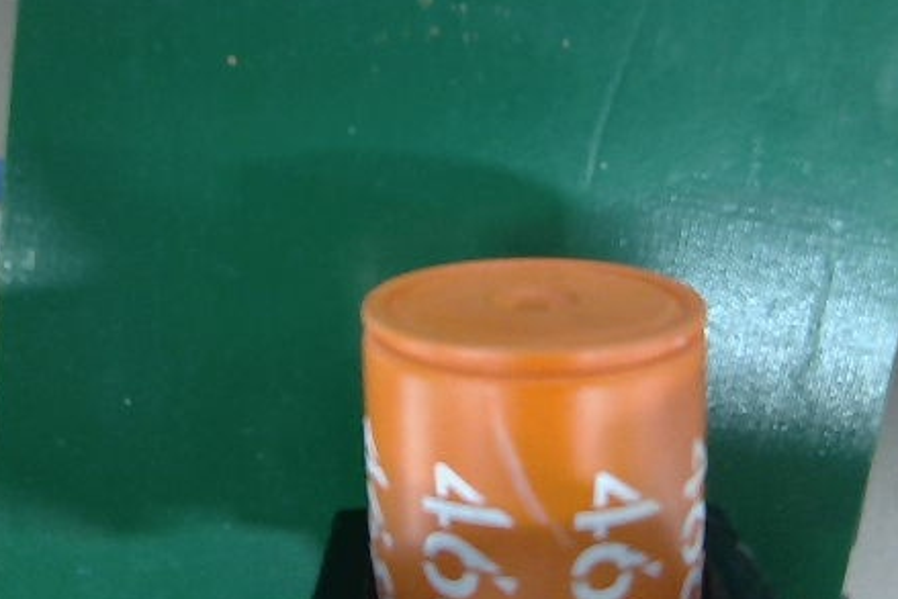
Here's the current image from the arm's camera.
**How big is the gap between the gripper tips and the orange cylinder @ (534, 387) in centimeters?**
~6.2 centimetres

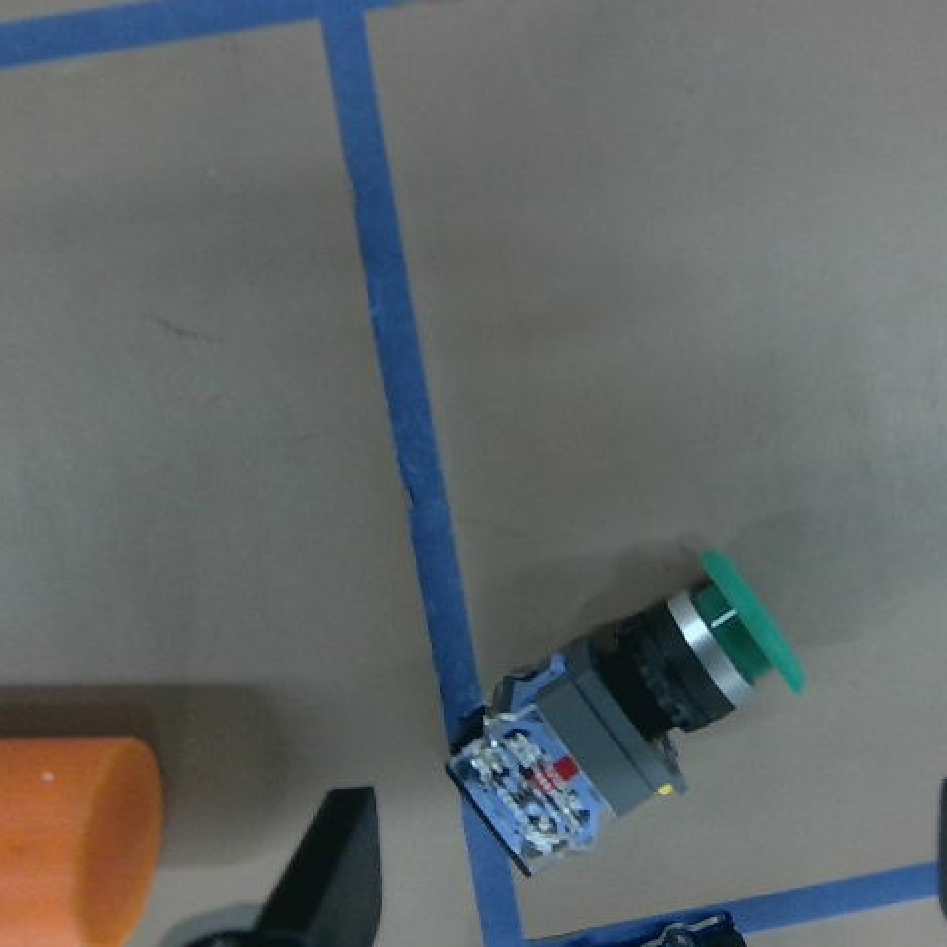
**How big is the gap between the gripper tips and the orange cylinder in centimeters?**
~12.4 centimetres

